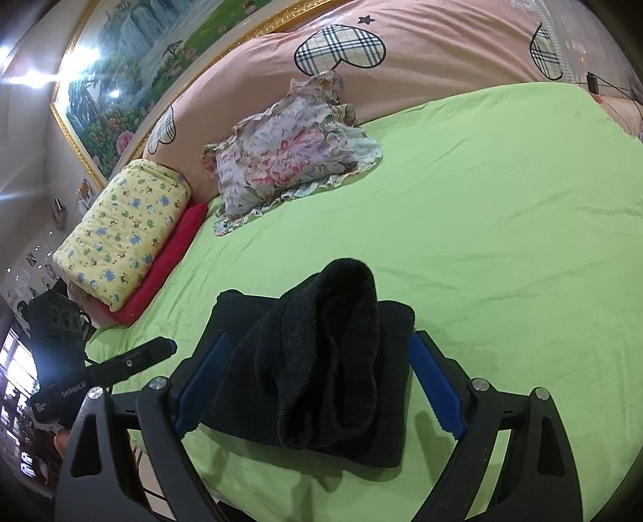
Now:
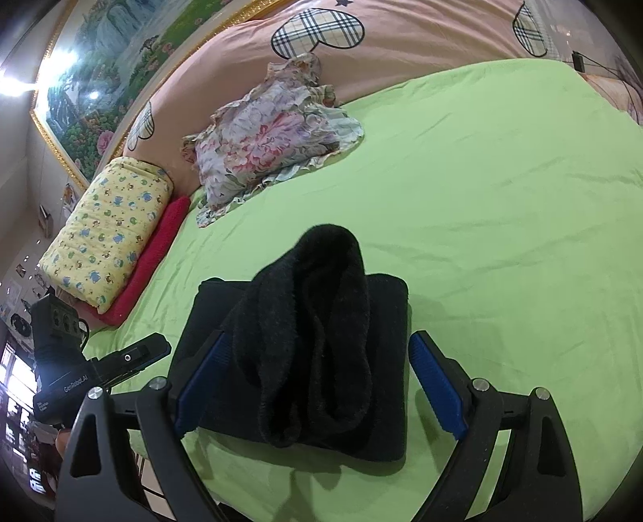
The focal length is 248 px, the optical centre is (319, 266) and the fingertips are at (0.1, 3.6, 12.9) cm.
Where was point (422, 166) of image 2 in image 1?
[436, 193]
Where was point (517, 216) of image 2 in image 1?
[521, 249]
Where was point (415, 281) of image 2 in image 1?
[421, 307]
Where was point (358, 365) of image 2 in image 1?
[366, 382]
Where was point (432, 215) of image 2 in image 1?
[442, 244]
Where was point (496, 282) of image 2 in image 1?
[496, 312]
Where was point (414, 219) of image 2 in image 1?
[425, 246]
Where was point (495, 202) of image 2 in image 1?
[502, 235]
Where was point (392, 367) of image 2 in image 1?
[395, 386]
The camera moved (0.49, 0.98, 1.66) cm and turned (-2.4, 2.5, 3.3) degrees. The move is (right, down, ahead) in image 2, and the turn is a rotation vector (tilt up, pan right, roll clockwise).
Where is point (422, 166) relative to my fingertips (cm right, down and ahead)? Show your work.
In image 1: (436, 193)
Lens distortion: too large to triangulate
Estimated depth ≈ 27.6 cm
Right of the camera ≈ 13.0 cm
Down from the camera ≈ -12.6 cm
From the fingertips = (right, down, depth) - fingertips = (13.0, -12.6, 27.6) - (0.1, 3.6, 12.9) = (12.9, -16.2, 14.7) cm
Between the fingers? no
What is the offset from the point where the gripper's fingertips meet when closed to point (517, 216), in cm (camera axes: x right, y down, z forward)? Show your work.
In image 1: (521, 249)
Lens distortion: too large to triangulate
Estimated depth ≈ 16.2 cm
Right of the camera ≈ 17.2 cm
Down from the camera ≈ -4.4 cm
From the fingertips = (right, down, depth) - fingertips = (17.2, -4.4, 16.2) - (0.1, 3.6, 12.9) = (17.1, -8.0, 3.3) cm
Between the fingers? no
